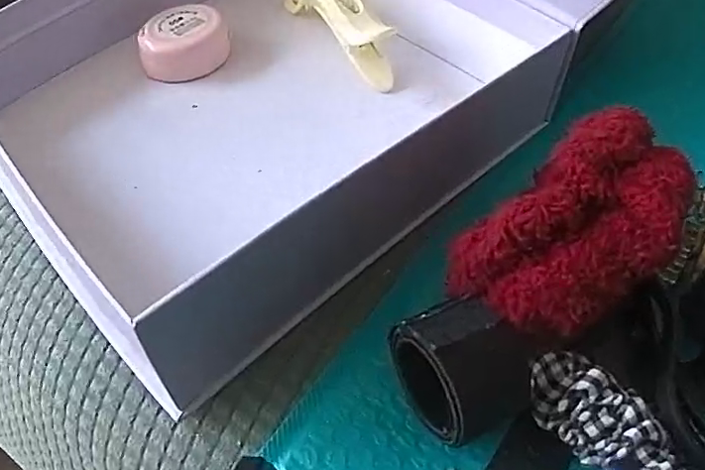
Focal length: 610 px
Calling sorted(objects, key=lambda o: o.y) on pixel coordinates with y pointing down, which is first, the black-and-white checked scrunchie located at (x=605, y=423) or the red knitted scrunchie located at (x=599, y=222)?
[a] the red knitted scrunchie
[b] the black-and-white checked scrunchie
Answer: [a] the red knitted scrunchie
Suppose a haze effect is added that grows stronger toward the bottom of the picture; which of the black-and-white checked scrunchie located at (x=605, y=423) or the red knitted scrunchie located at (x=599, y=222) looks hazier?
[a] the red knitted scrunchie
[b] the black-and-white checked scrunchie
Answer: [b] the black-and-white checked scrunchie
Mirror this picture across its vertical midline: is the black-and-white checked scrunchie located at (x=605, y=423) now left or right of centre?
[a] right
[b] left
Answer: [b] left
